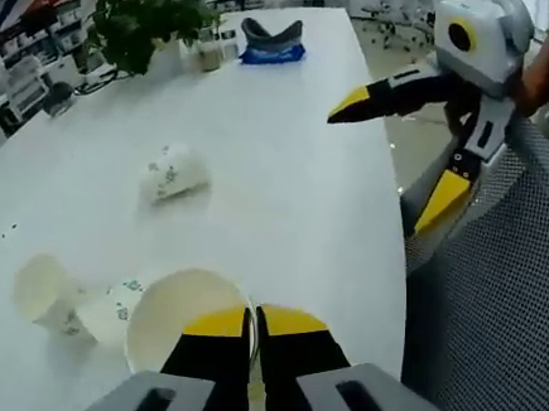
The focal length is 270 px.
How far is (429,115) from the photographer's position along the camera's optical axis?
183.6 centimetres

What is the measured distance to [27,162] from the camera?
1.519 feet

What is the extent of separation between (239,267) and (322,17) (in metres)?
1.406

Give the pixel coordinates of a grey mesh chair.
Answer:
(515, 295)

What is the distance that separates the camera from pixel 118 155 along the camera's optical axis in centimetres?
42.2

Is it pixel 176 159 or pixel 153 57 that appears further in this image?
pixel 153 57

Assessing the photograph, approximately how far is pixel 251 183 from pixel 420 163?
1492 mm

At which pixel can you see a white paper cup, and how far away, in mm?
[171,313], 121 mm

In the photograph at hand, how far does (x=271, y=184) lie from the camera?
0.344 meters

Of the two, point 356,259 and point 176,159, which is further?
point 176,159

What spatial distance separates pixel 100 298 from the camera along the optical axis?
0.580 feet

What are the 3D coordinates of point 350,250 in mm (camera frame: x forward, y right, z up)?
(271, 80, -48)

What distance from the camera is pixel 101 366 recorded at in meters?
0.188

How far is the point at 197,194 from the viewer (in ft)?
1.114

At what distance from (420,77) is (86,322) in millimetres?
349

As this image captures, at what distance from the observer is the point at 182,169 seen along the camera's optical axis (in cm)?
30.5

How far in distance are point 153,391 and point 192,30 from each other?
2.473 feet

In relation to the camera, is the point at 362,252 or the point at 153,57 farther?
the point at 153,57

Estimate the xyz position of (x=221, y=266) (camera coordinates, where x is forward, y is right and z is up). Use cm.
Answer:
(26.8, -5.4, -6.4)
